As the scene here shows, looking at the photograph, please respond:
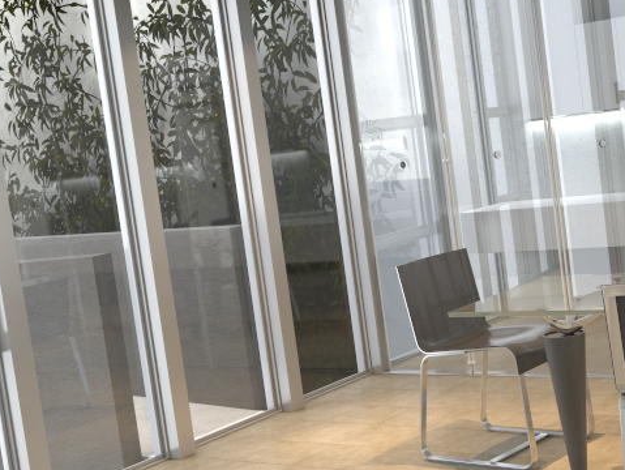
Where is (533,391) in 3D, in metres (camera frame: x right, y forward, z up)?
(1.24, 6.42, -0.87)

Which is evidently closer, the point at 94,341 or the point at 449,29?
the point at 94,341

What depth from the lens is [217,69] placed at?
6.57 metres

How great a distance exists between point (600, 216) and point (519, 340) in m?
1.42

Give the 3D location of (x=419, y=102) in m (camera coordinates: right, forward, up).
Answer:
(0.65, 6.96, 0.80)

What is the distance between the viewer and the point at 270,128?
689 cm

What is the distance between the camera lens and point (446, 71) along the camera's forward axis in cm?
681

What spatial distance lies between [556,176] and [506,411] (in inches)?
54.9

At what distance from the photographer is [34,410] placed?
5342 mm

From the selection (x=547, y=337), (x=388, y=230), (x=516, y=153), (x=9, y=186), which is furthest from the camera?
(x=388, y=230)

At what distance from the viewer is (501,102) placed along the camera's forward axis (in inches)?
262

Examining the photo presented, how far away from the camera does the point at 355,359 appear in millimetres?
7417

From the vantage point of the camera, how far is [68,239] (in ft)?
18.7

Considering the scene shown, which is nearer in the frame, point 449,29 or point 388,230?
point 449,29

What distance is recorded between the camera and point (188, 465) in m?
5.90

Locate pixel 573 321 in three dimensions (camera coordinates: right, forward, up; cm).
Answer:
(107, 471, -36)

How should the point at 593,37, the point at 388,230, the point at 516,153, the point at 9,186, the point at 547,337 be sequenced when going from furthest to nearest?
the point at 388,230, the point at 516,153, the point at 593,37, the point at 9,186, the point at 547,337

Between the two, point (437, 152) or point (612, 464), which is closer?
point (612, 464)

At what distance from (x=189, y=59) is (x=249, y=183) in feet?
2.58

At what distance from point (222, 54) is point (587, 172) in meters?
2.16

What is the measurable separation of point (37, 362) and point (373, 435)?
1.73 metres

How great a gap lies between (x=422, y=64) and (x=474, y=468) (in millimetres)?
2712

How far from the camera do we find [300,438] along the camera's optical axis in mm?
6121
